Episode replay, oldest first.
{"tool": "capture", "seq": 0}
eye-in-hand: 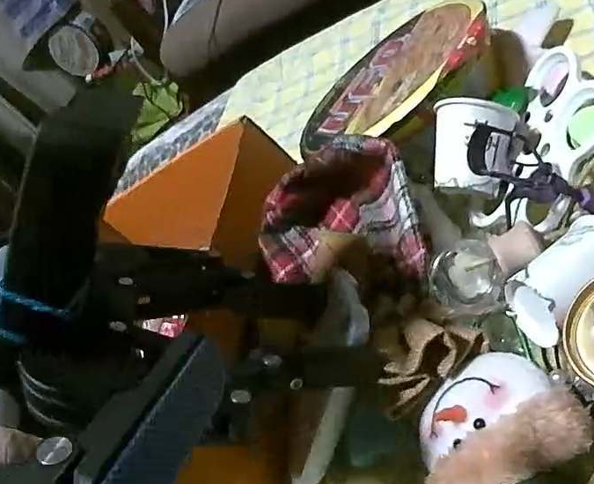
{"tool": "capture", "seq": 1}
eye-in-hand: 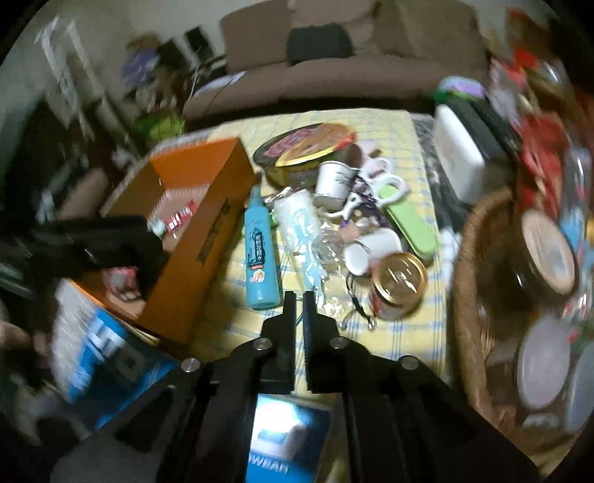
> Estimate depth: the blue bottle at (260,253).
Around 26.5 cm.
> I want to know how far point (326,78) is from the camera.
Around 81.1 cm.
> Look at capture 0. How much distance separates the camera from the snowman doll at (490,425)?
Around 19.8 cm.
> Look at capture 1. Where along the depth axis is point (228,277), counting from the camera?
Around 29.0 cm.
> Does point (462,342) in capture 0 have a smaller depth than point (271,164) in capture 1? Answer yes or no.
Yes.
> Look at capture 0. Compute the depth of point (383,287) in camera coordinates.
Around 26.7 cm.
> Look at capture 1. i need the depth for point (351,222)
Around 24.6 cm.
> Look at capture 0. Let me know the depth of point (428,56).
Around 32.9 cm.
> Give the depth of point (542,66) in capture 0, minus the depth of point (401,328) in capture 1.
7.4 cm.
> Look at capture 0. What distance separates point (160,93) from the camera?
Around 160.4 cm.
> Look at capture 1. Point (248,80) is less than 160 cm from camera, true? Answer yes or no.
Yes.
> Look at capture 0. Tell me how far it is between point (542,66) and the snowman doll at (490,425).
Around 20.5 cm.
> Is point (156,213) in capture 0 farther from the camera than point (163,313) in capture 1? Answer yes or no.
Yes.
